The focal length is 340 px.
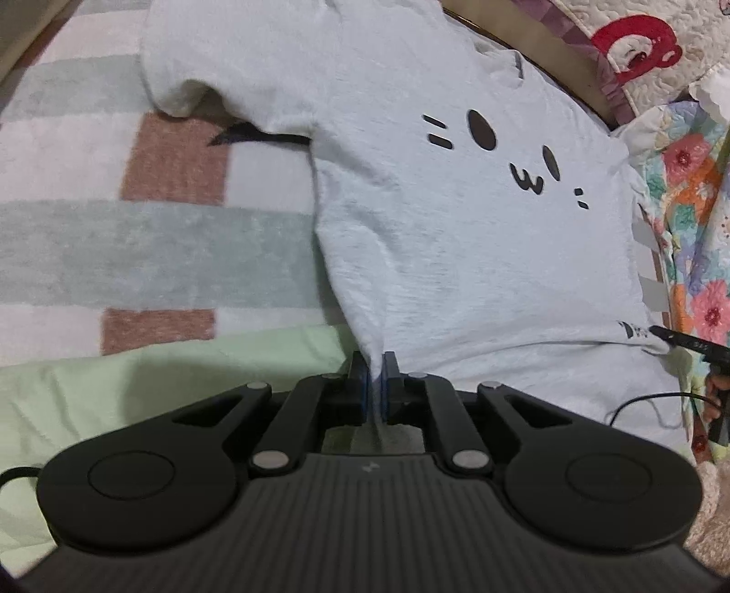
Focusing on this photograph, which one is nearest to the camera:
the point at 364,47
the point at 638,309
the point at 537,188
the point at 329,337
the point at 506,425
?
the point at 506,425

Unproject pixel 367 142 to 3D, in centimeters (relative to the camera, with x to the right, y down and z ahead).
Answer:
(-0.1, -9.6, 21.9)

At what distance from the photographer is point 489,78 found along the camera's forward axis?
0.34m

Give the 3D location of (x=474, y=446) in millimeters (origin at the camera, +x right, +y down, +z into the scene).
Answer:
(23, 35, 64)

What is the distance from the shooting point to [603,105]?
0.53m

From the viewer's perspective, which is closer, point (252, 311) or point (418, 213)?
point (252, 311)

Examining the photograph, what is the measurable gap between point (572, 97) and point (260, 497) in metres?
0.74

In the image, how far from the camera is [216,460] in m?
0.06

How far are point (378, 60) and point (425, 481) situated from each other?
12.18 inches

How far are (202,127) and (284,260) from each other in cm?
10.6

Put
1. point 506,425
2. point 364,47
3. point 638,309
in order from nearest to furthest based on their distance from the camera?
1. point 506,425
2. point 364,47
3. point 638,309

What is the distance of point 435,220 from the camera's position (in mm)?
223

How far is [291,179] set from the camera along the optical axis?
0.20 metres

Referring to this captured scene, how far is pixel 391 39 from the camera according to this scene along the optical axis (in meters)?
0.27

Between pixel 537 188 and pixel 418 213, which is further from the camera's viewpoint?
pixel 537 188

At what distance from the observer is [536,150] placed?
1.116ft

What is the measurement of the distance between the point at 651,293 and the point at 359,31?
617 millimetres

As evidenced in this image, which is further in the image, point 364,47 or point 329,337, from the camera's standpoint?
point 364,47

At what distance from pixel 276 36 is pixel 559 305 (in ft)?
1.09

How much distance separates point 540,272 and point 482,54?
1.000ft

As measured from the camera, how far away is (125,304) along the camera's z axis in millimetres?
146

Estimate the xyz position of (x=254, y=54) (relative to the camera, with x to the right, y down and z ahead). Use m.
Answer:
(-0.088, -0.176, 0.209)

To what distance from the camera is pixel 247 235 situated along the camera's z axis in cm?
18.6
